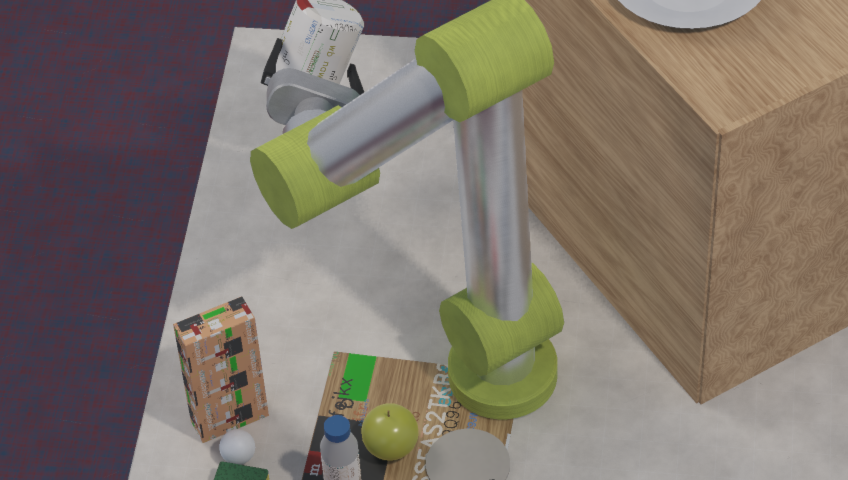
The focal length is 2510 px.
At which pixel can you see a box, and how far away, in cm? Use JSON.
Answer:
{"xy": [221, 369], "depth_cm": 294.4}

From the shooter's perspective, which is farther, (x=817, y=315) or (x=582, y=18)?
(x=817, y=315)

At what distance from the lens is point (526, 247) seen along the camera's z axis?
112.97 inches

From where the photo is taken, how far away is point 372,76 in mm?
3416

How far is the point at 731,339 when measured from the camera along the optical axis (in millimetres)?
2973

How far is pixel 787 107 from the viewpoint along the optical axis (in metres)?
2.703

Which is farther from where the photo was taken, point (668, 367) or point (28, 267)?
point (28, 267)

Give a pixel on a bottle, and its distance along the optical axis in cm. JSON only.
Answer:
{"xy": [339, 450], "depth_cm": 288.8}

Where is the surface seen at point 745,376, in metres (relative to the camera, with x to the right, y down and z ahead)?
(0.391, 0.166, 3.051)

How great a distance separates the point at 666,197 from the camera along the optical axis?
2857 mm

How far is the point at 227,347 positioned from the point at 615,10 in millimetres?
597

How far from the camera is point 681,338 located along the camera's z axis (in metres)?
2.994

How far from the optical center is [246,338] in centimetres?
292.5

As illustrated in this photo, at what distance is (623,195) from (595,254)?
6.81 inches

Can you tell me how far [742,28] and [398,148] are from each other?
404 mm

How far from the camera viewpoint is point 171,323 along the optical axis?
3150 millimetres

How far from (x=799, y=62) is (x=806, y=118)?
2.42 inches

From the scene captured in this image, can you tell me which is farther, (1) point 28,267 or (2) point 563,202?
(1) point 28,267

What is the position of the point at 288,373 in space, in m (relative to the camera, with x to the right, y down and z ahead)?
(-0.167, 0.165, 3.093)
